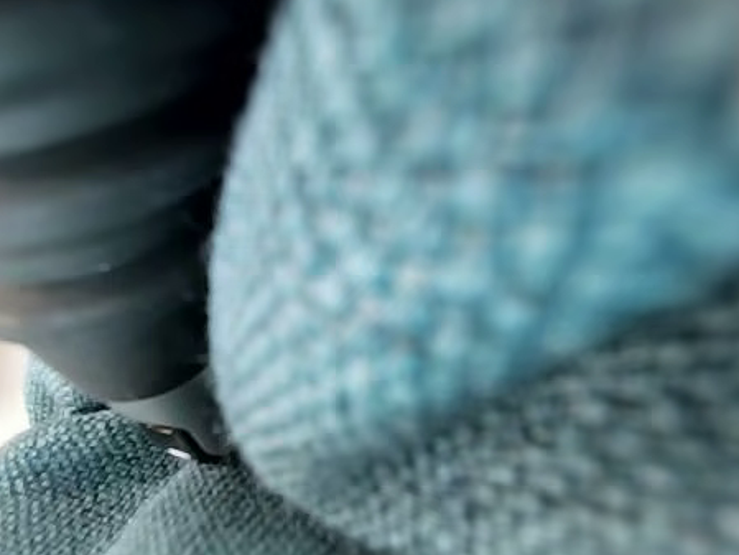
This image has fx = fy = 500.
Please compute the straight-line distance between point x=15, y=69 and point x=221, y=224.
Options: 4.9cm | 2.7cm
2.7cm
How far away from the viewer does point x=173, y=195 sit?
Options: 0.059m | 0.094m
0.059m
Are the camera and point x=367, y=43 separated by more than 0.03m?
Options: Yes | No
Yes
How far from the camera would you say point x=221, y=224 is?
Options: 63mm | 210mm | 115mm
63mm
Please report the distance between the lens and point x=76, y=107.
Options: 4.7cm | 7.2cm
4.7cm
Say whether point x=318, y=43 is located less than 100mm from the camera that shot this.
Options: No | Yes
Yes
